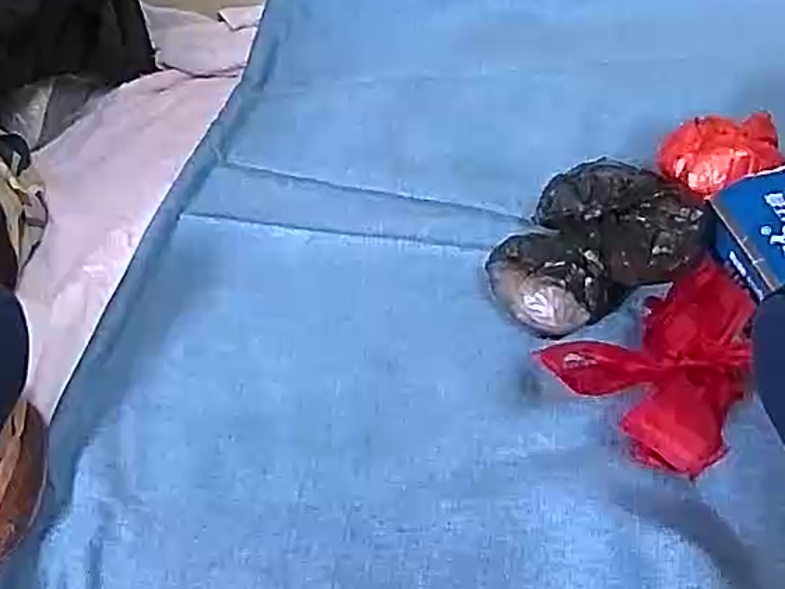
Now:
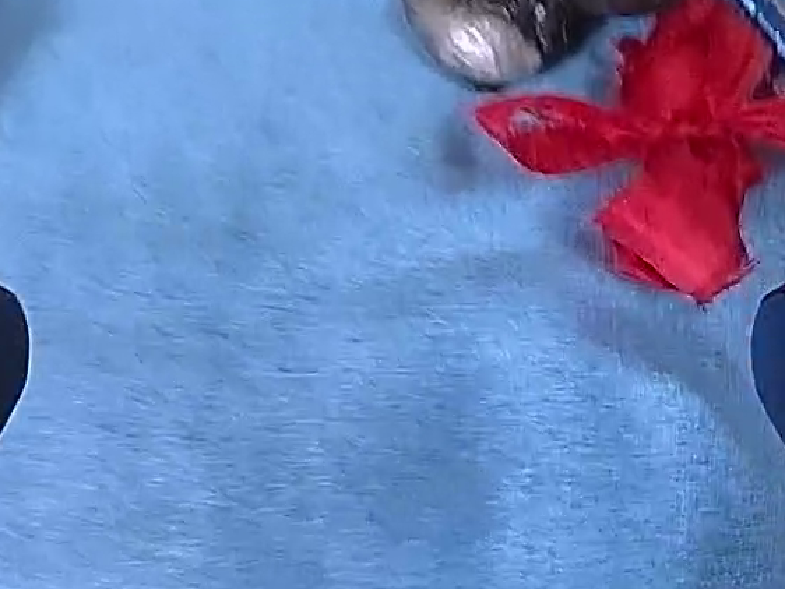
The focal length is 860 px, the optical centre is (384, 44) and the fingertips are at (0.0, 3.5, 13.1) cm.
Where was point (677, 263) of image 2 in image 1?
[677, 453]
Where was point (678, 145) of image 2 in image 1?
[679, 374]
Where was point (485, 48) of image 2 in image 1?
[548, 308]
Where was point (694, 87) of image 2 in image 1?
[695, 333]
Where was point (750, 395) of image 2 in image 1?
[730, 541]
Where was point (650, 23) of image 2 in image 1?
[668, 287]
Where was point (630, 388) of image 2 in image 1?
[644, 539]
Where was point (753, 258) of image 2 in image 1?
[730, 447]
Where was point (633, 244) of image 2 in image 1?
[647, 442]
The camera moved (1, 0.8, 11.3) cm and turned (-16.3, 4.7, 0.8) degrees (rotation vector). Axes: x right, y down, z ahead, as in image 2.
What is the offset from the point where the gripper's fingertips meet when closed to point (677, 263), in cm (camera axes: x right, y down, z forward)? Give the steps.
Same point in image 1: (677, 453)
Lens distortion: too large to triangulate
Estimated depth ≈ 20.9 cm
Right of the camera ≈ 7.6 cm
Down from the camera ≈ 5.7 cm
From the fingertips = (right, down, depth) - fingertips = (7.6, 5.7, 20.9) - (0.0, 3.5, 13.1) = (7.6, 2.2, 7.8) cm
Is that point where the fingertips would close? no
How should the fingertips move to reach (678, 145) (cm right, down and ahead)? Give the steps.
Same point in image 1: (679, 374)
Lens distortion: too large to triangulate
Estimated depth ≈ 23.4 cm
Right of the camera ≈ 8.4 cm
Down from the camera ≈ 2.9 cm
From the fingertips = (right, down, depth) - fingertips = (8.4, 2.9, 23.4) - (0.0, 3.5, 13.1) = (8.4, -0.6, 10.3) cm
Is that point where the fingertips would close? no
